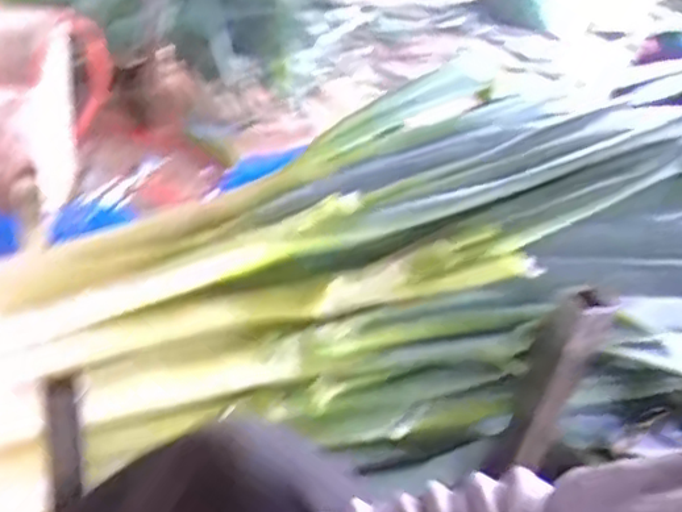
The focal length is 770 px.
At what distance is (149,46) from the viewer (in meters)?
1.74

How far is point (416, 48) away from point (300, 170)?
2097mm

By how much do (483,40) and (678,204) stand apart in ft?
7.21

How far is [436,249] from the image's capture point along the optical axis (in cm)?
58.8

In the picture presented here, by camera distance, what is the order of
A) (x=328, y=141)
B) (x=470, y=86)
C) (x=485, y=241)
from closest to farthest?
(x=485, y=241) < (x=328, y=141) < (x=470, y=86)

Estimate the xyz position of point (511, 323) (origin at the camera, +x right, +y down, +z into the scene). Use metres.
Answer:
(0.118, 0.048, 0.563)

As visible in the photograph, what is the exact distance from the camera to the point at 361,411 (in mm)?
559

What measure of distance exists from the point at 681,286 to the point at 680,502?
13.31 inches

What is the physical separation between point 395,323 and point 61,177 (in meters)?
1.06

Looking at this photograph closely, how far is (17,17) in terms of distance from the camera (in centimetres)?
136.8

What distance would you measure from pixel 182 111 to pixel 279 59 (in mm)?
253

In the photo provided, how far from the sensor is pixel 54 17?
4.501ft

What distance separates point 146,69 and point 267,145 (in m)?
0.33

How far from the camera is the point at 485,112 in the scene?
815 mm

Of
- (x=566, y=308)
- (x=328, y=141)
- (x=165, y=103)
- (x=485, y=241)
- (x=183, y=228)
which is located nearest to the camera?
(x=566, y=308)

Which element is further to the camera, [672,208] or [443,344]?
[672,208]

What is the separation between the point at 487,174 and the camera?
0.63 meters

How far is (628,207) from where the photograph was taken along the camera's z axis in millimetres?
614

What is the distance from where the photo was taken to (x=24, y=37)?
55.21 inches

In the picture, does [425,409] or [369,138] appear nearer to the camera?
[425,409]

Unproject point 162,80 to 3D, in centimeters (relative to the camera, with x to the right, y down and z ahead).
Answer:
(-40.0, -38.9, 172.6)

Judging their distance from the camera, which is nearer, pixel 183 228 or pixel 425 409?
pixel 425 409

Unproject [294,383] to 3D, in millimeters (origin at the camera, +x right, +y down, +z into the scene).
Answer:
(-33, 90, 538)
